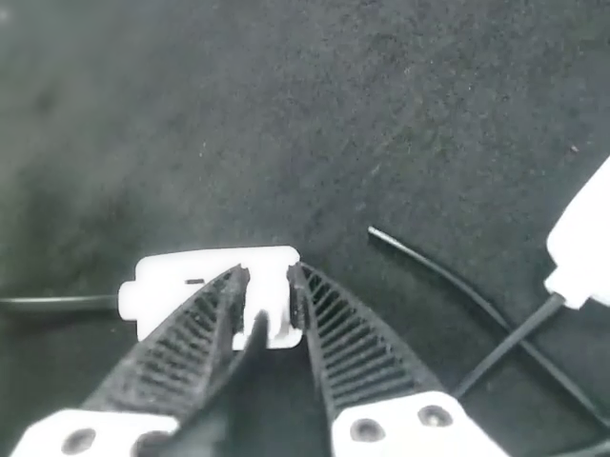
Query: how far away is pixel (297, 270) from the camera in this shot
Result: 12.6 cm
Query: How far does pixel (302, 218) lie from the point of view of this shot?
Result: 14.6 cm
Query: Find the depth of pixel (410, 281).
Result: 14.0 cm
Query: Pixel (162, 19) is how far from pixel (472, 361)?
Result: 15.9 cm
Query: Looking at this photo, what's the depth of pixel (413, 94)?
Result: 14.5 cm
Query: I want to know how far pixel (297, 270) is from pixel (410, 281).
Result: 3.9 cm
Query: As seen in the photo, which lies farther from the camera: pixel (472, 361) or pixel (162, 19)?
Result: pixel (162, 19)
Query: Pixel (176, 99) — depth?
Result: 15.5 cm
